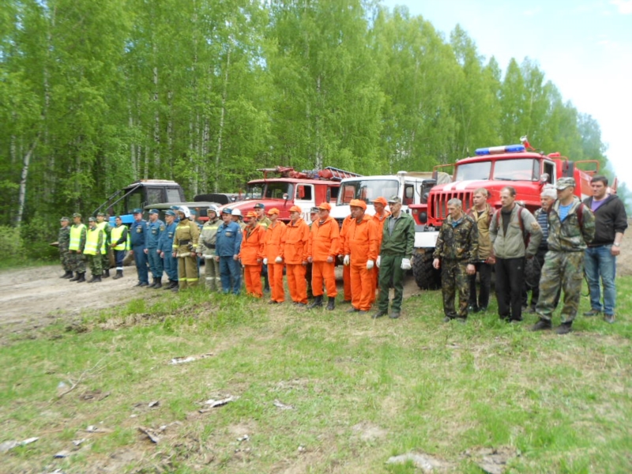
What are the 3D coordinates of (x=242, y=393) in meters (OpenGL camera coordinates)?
(-0.68, -1.45, -4.41)

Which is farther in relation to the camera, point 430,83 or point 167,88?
point 430,83

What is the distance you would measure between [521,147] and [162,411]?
814 cm

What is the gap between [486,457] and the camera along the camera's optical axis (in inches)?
121

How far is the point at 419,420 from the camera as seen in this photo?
3.66 metres

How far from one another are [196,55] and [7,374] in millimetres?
15759

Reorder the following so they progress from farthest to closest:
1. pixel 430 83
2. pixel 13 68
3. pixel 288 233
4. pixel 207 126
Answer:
pixel 430 83 > pixel 207 126 > pixel 13 68 > pixel 288 233

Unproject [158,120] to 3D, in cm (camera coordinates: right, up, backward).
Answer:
(-630, 466, -1894)

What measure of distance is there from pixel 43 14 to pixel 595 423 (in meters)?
17.4

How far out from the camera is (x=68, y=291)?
10289mm

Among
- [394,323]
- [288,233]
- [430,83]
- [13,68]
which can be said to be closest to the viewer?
[394,323]

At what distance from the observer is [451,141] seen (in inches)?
1196

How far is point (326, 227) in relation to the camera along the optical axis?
7840 millimetres

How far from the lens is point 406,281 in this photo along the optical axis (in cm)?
1017

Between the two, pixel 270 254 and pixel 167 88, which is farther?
pixel 167 88

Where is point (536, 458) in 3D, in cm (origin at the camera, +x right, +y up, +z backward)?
(139, -140, -299)

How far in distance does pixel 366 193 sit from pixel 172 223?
430cm

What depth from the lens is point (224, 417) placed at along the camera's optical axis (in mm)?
3906

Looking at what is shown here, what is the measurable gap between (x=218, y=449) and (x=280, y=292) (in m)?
5.06

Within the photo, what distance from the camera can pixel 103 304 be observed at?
877 cm

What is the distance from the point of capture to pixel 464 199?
8.20 m

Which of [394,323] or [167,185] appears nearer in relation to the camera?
[394,323]

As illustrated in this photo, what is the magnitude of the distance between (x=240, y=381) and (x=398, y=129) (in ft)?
80.5
